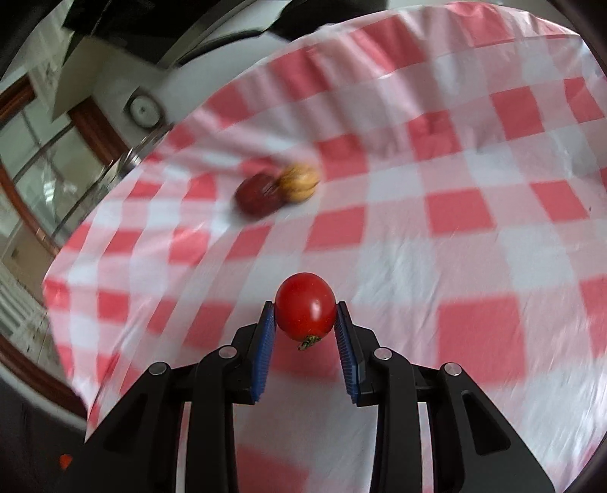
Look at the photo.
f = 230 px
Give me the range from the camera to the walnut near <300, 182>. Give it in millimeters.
253 mm
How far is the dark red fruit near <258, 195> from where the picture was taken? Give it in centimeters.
26.7 cm
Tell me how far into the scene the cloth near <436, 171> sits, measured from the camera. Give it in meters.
0.203 m
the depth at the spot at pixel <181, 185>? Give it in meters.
0.346 m
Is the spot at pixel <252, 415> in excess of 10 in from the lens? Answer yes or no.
No
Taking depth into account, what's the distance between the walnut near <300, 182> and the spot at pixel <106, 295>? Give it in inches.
12.6 in
